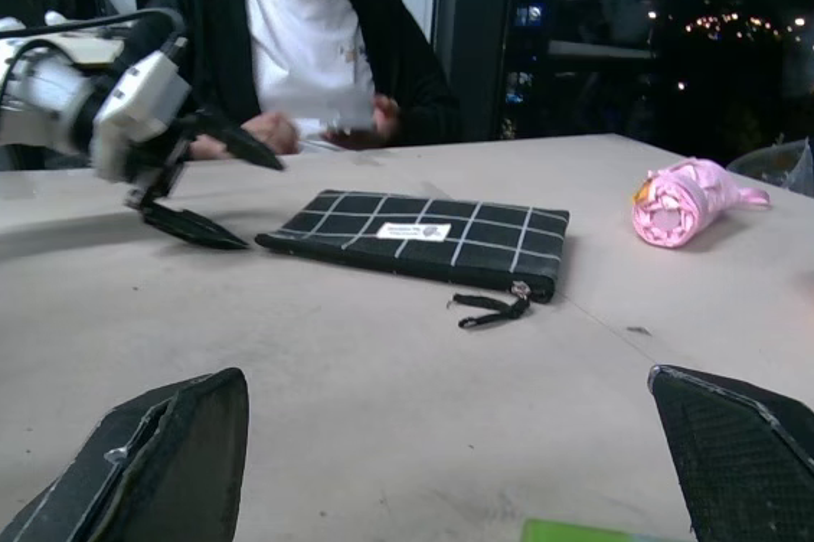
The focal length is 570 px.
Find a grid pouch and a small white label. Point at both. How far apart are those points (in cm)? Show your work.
Grid pouch: at (466, 242), depth: about 40.9 cm
Small white label: at (417, 232), depth: about 42.5 cm
Offset across the image: about 3.6 cm
Depth offset = 42.5 - 40.9 = 1.6 cm
Total distance = sqrt(offset across the image^2 + depth offset^2) = sqrt(3.6^2 + 1.6^2) = 3.9 cm
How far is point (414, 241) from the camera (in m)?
0.413
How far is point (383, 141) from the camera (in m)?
0.940
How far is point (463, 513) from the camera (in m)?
0.216
